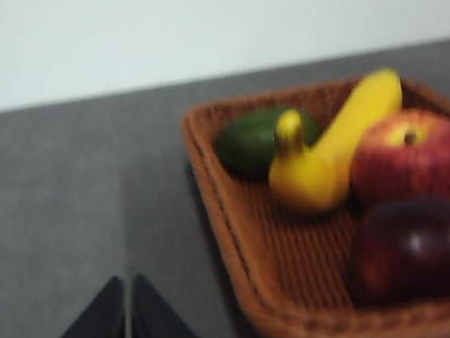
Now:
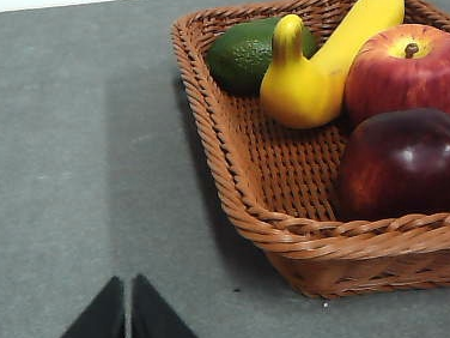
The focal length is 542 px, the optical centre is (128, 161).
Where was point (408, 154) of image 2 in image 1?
[415, 242]
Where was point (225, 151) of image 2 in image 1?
[237, 246]
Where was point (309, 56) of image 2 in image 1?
[312, 144]
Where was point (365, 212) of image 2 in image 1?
[379, 300]
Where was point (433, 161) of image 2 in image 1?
[440, 248]
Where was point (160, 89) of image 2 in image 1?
[174, 176]
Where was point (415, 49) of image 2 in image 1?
[414, 137]
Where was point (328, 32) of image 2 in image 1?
[329, 120]
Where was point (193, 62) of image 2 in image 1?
[202, 156]
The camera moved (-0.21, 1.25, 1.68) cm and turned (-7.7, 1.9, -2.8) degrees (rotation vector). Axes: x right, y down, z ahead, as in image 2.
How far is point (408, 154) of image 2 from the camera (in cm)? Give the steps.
Same point in image 1: (415, 242)
Lens distortion: small
Without the rotation = (415, 242) rotated by (7.7, -1.9, 2.8) degrees = (387, 181)
Disparity in y = 181 - 154 = 27 px
Pixels from centre = 181 - 161 = 20 px
Depth = (focal length * move down - pixels from centre * move ahead) / disparity = (542 * 1.25 - 20 * 1.68) / 27 = (677.5 - 33.6) / 27 = 643.9 / 27 = 23.8 cm
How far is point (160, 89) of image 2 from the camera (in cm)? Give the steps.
Same point in image 1: (174, 176)
Lens distortion: small
Without the rotation = (174, 176) rotated by (7.7, -1.9, 2.8) degrees = (157, 105)
Disparity in y = 105 - 89 = 16 px
Pixels from centre = 105 - 161 = -56 px
Depth = (focal length * move down - pixels from centre * move ahead) / disparity = (542 * 1.25 - (-56) * 1.68) / 16 = (677.5 - (-94.08)) / 16 = 771.58 / 16 = 48.2 cm
